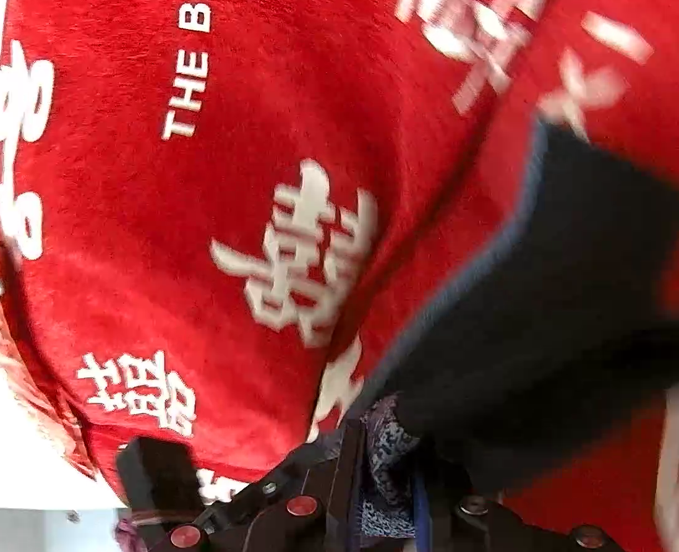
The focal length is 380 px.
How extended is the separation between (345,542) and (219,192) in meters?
0.368

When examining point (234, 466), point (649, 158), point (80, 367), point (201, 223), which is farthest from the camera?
point (234, 466)

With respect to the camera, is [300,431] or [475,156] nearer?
[475,156]

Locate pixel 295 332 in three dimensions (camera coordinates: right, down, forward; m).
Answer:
(-0.053, 0.066, 0.452)

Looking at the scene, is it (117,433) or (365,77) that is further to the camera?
(117,433)

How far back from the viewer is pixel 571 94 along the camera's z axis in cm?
20.9

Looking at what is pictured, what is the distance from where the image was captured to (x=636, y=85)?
0.155 meters

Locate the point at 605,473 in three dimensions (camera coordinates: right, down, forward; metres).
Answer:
(0.155, 0.112, 0.161)

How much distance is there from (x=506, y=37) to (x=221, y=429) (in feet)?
2.248

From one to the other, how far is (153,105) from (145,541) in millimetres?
377

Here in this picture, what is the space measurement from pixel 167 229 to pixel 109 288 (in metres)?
0.157

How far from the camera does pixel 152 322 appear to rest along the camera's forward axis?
0.503 metres

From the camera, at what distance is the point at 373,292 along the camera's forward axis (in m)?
0.437

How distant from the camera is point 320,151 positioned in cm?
34.9

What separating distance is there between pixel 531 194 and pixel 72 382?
0.813 meters

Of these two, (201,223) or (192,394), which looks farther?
(192,394)

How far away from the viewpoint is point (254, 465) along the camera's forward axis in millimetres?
735

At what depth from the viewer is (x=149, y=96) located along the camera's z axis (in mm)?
326

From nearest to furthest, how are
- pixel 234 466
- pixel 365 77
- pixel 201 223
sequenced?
pixel 365 77, pixel 201 223, pixel 234 466

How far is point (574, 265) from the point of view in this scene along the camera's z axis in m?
0.190

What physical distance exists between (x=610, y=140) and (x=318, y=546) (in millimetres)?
250

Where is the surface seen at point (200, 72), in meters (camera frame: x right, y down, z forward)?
(-0.137, -0.198, 0.313)

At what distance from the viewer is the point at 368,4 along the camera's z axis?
0.837 feet
